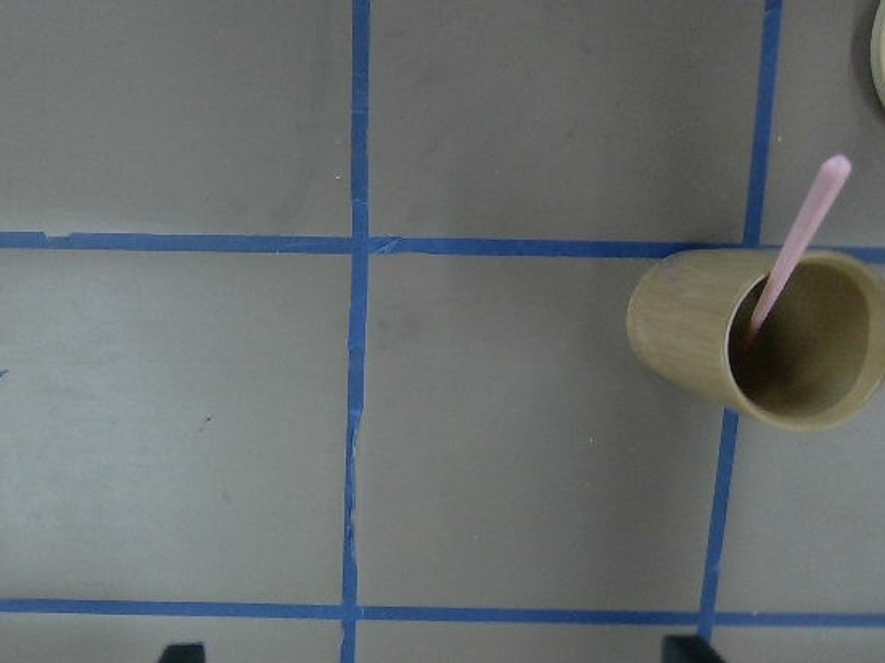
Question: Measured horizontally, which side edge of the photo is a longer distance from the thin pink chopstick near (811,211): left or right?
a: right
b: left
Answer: b

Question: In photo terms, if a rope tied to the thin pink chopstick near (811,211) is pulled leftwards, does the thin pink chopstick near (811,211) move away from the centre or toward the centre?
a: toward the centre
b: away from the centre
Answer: a

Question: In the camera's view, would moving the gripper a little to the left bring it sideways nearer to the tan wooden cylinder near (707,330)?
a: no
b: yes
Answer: a

